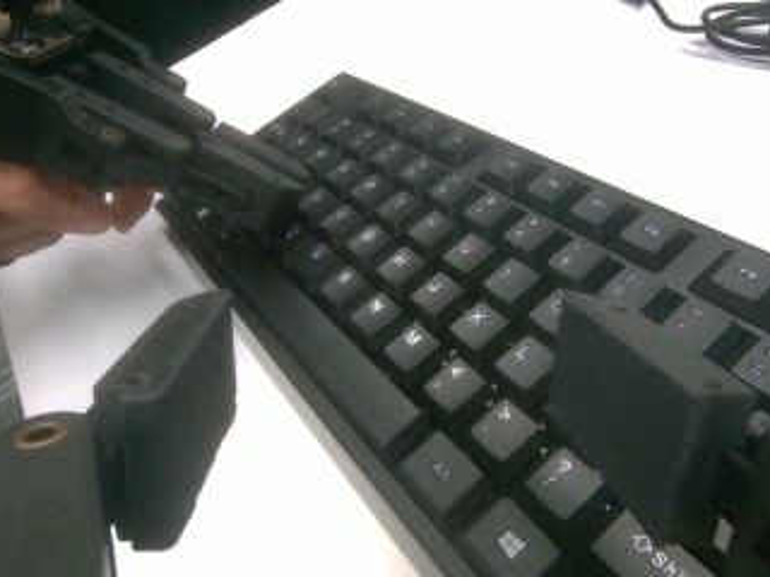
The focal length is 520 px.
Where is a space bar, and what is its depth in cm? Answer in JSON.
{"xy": [376, 407], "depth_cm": 15.5}
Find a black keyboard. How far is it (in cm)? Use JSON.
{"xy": [400, 292], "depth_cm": 18.0}
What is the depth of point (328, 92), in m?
0.28
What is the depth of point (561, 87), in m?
0.26
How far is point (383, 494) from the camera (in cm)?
14.5
